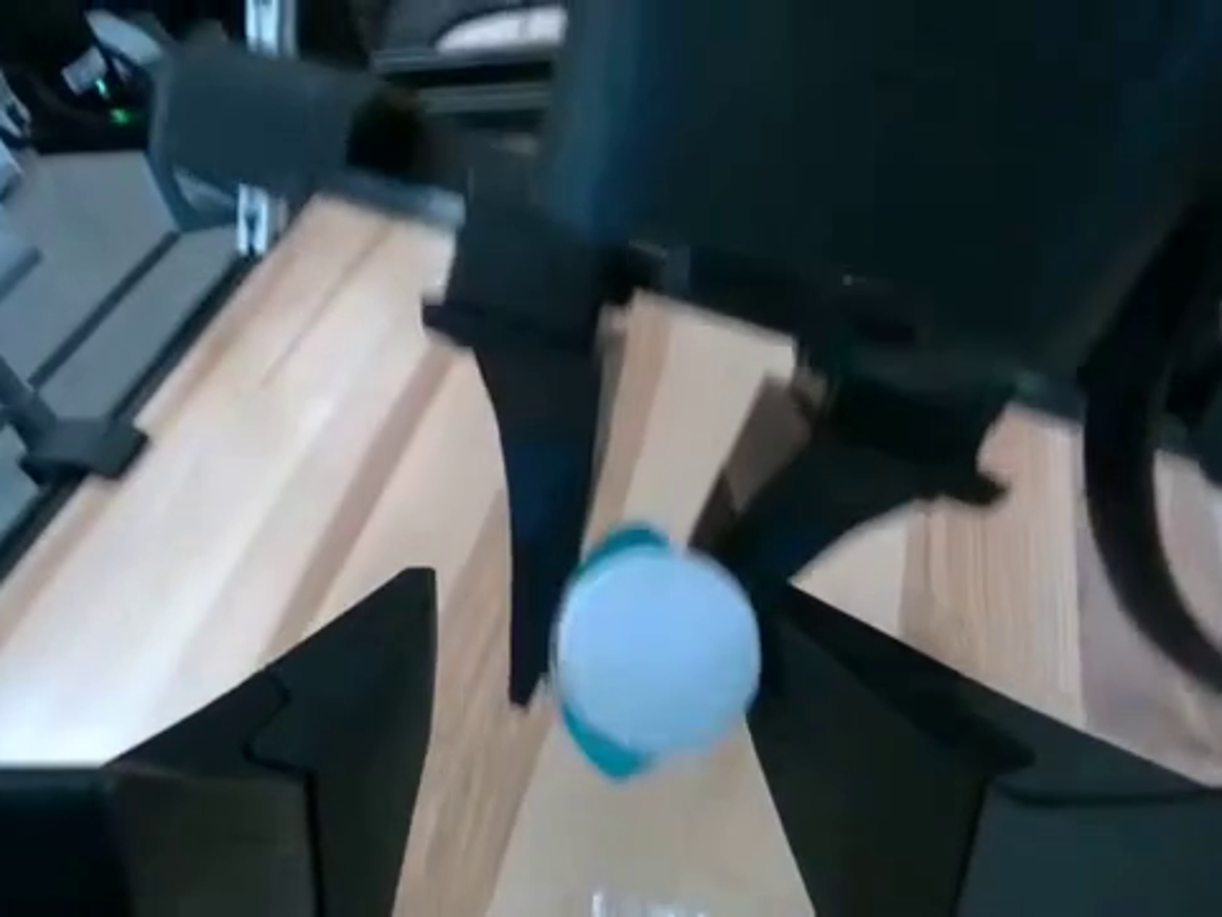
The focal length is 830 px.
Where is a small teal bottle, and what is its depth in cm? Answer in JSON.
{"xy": [655, 638], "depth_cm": 9.1}
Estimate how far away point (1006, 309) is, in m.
0.060
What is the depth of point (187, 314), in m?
0.423
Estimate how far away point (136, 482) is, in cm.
34.7
